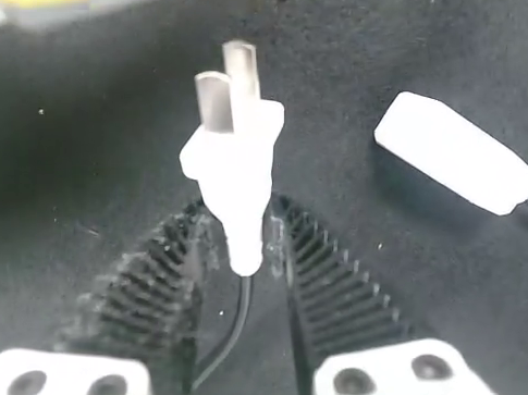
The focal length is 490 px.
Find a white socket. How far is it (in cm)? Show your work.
Position in the image: (453, 153)
Edge pixels: (440, 183), (476, 127)
Size in the image = sqrt((476 - 440)**2 + (183 - 127)**2) = 67 px
Actual size ~ 2.1 cm
Distance = focal length * actual size / size in the image = 490 * 2.1 / 67 = 15.4 cm
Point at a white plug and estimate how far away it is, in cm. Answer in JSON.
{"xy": [231, 156], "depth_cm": 11.0}
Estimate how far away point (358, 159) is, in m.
0.186
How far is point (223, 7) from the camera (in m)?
0.174
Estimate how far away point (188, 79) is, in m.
0.178
